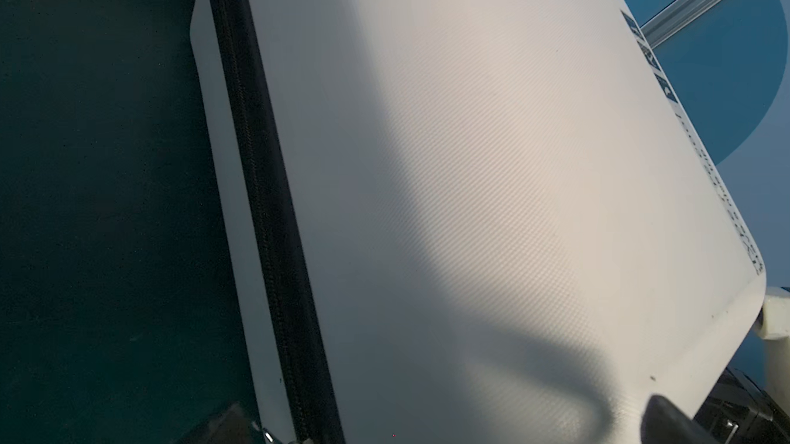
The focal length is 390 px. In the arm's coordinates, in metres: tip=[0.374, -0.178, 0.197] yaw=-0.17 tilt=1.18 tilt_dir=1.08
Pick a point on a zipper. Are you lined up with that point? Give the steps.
Zipper: at (260, 165)
Spot straight below the gripper: (304, 424)
Error right in the picture ≈ -0.043 m
Error up in the picture ≈ 0.085 m
Picture right, in the arm's axes = (cos(yaw), sin(yaw)) = (cos(-0.17), sin(-0.17)) = (0.986, -0.169)
Picture up, in the arm's axes = (-sin(yaw), cos(yaw)) = (0.169, 0.986)
Move = error right * picture right + error up * picture up = -0.043 * (0.986, -0.169) + 0.085 * (0.169, 0.986) = (-0.028, 0.091) m
Goal = tip + move = (0.374, -0.178) + (-0.028, 0.091) = (0.346, -0.087) m
Distance to move = sqrt((-0.028)^2 + 0.091^2) = 0.095 m
Lined up (within 0.02 m)? 0.095 >= 0.02, so no
